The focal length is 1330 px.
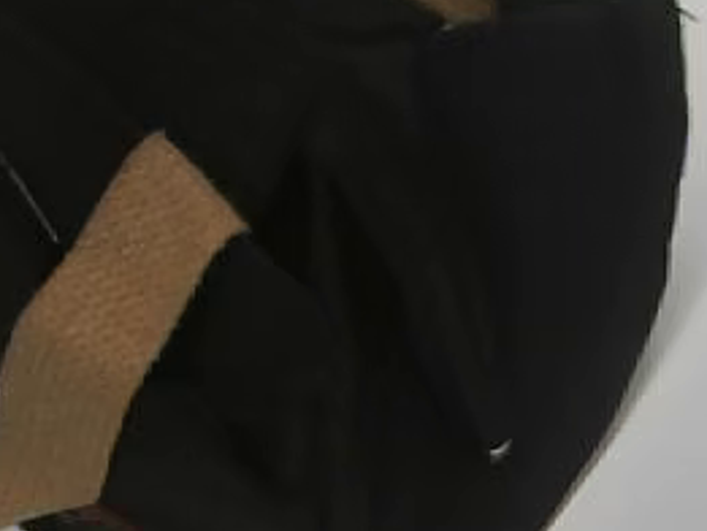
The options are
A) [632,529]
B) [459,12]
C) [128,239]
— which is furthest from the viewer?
[632,529]

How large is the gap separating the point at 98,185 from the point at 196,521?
2.84 inches

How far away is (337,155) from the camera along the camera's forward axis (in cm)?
25.7

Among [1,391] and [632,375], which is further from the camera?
[632,375]

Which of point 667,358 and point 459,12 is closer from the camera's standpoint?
point 459,12

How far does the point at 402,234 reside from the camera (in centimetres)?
26.4

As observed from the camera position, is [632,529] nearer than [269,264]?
No

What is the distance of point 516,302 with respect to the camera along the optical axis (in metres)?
0.29

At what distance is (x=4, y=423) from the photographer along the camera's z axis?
0.28m

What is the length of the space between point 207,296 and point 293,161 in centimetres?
3.3

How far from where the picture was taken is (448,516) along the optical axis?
33.5cm

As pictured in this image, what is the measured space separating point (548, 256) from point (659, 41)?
2.09 inches

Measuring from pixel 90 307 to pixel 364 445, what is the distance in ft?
0.19

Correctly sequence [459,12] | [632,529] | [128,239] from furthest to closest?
[632,529]
[459,12]
[128,239]

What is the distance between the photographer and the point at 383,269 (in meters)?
0.27

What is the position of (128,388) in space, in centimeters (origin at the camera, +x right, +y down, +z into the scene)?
(-4.1, 2.3, 24.8)

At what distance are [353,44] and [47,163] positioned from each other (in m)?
0.07

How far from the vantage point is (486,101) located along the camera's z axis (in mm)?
269

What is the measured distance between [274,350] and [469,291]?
54mm

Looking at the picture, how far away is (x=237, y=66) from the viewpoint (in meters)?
0.27

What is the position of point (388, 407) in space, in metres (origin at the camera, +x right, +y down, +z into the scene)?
(0.007, 0.029, 0.270)

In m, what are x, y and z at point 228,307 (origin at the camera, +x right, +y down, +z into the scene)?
(-0.022, 0.008, 0.243)

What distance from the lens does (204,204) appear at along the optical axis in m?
0.24
